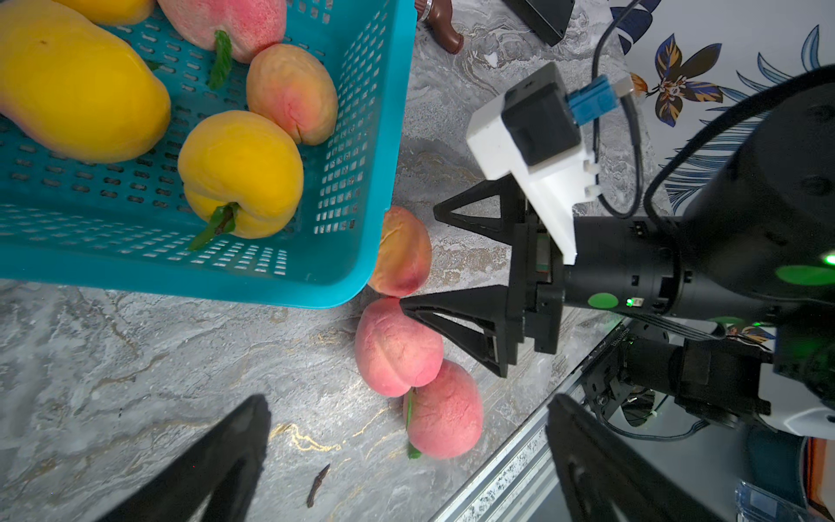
- How far ahead along the tool axis is the orange-pink peach at pixel [398, 350] from the TCP, in centimeters?
- 10.2 cm
- Determine if the end effector, advanced 7.1 cm along its pointing direction, would still be short of the wrinkled yellow-orange peach at pixel [404, 258].
- yes
- What's the horizontal offset of the orange-pink peach at pixel [398, 350] from the tool tip in this view, in centimeters?
- left: 1.0 cm
